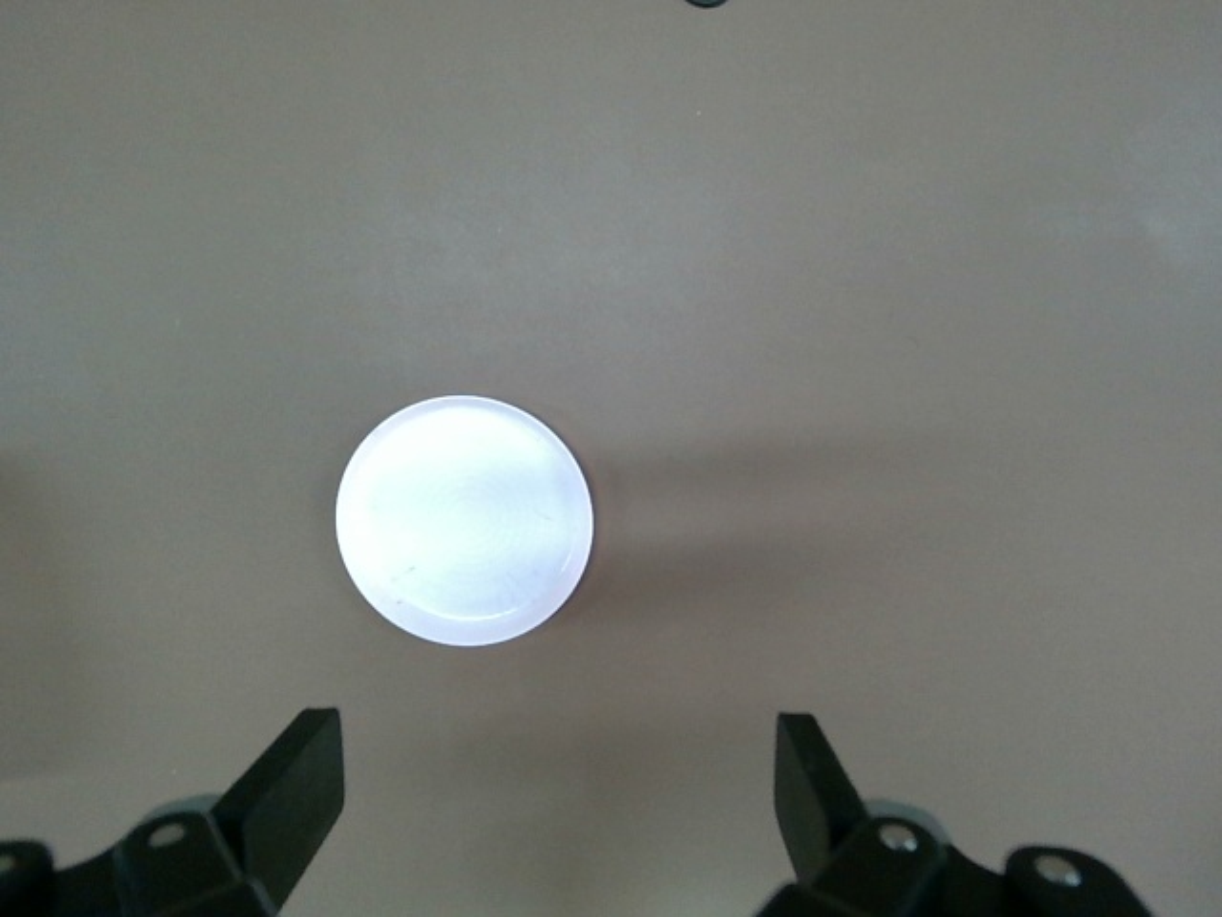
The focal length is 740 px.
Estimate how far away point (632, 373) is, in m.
0.537
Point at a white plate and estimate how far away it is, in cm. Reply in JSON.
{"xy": [464, 511], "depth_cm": 54.8}
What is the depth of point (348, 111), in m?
0.509
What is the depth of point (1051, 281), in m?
0.532
